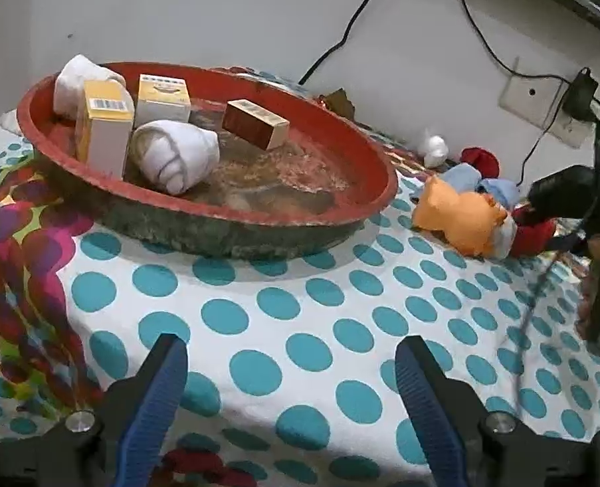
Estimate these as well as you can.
Which of the spot at (141, 351) and the spot at (553, 100) is the camera farther from?
For the spot at (141, 351) versus the spot at (553, 100), the deeper object is the spot at (553, 100).
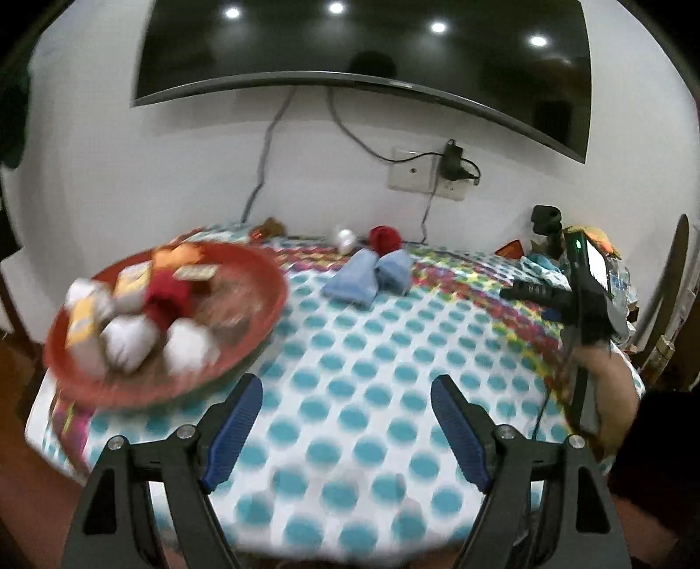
Which of the spot at (549, 464) and the spot at (337, 233) is the camera farther from?
For the spot at (549, 464) versus the spot at (337, 233), the deeper object is the spot at (337, 233).
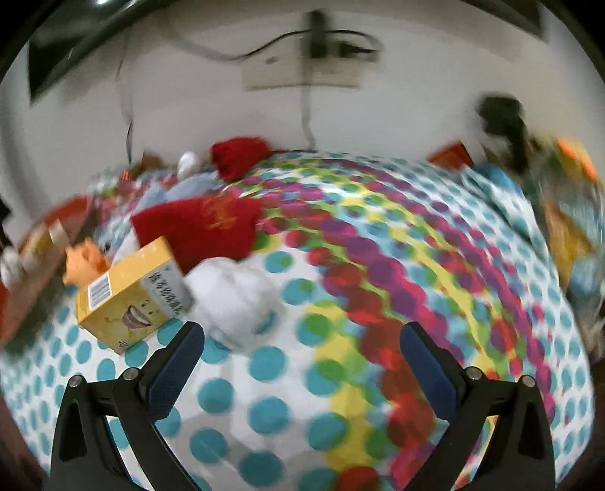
Which of the spot at (406, 126) and the spot at (172, 422) is the camera farther from?
For the spot at (406, 126) versus the spot at (172, 422), the deeper object is the spot at (406, 126).
